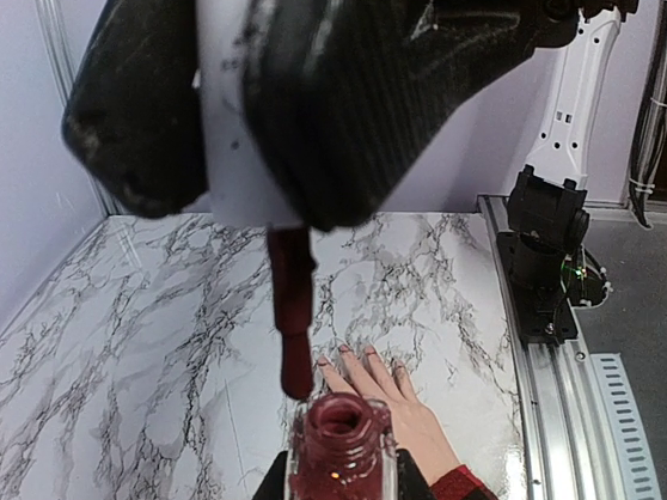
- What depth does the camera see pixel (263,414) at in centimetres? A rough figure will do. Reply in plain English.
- In this image, the depth of pixel (263,414) is roughly 36 cm.
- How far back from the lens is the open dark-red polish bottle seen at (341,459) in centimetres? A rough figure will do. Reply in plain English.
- From the look of it, the open dark-red polish bottle seen at (341,459) is 7 cm from the camera.
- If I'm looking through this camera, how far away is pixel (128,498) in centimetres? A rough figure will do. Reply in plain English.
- The distance from the camera to pixel (128,498) is 29 cm.
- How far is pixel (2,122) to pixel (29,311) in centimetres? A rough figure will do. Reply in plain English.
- The estimated distance from pixel (29,311) to pixel (2,122) is 32 cm.
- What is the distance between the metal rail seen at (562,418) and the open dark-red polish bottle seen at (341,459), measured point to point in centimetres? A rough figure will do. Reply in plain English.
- The actual distance between the metal rail seen at (562,418) and the open dark-red polish bottle seen at (341,459) is close to 34 cm.
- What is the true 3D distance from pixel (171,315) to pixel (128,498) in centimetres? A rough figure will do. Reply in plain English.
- The segment joining pixel (171,315) and pixel (128,498) has a length of 24 cm.
